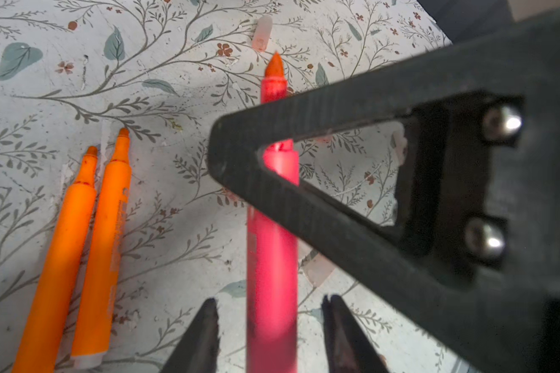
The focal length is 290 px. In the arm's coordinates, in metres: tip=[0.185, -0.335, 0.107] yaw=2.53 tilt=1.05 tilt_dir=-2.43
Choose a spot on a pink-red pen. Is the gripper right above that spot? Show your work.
Pink-red pen: pixel (271, 247)
Going straight down, the gripper lands at: (269, 314)
Error right in the picture ≈ -0.008 m
Error up in the picture ≈ 0.016 m
Picture right, in the arm's axes = (cos(yaw), sin(yaw)) = (cos(2.53), sin(2.53)) = (-0.819, 0.574)
Picture up, in the arm's axes = (-sin(yaw), cos(yaw)) = (-0.574, -0.819)
Move = error right × picture right + error up × picture up = -0.008 × (-0.819, 0.574) + 0.016 × (-0.574, -0.819) = (-0.003, -0.018) m
New position = tip + move = (0.185, -0.335) + (-0.003, -0.018) = (0.182, -0.353) m
Length of the move = √((-0.003)² + (-0.018)²) = 0.018 m
Lined up (within 0.02 m)? 0.018 < 0.02, so yes
